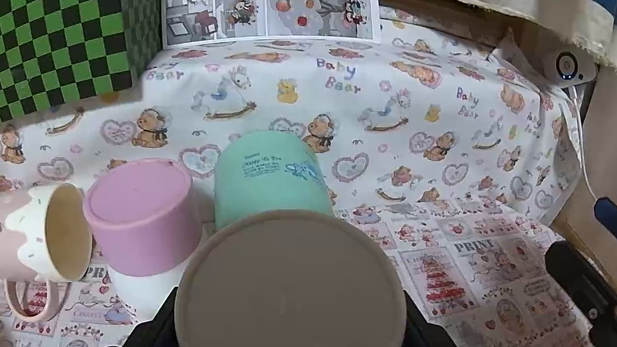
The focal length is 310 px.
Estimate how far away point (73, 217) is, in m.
0.214
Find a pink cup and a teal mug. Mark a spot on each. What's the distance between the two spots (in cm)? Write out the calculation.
Pink cup: at (142, 217), depth ≈ 13.4 cm
Teal mug: at (265, 171), depth ≈ 20.1 cm
Offset in the image plane ≈ 6.0 cm
Depth offset = 20.1 − 13.4 = 6.7 cm
Straight-line distance = √(offset in the image plane² + depth offset²) = √(6.0² + 6.7²) = 9.0 cm
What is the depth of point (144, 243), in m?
0.137
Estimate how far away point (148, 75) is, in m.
0.189
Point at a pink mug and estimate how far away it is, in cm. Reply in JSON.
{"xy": [33, 235], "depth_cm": 16.7}
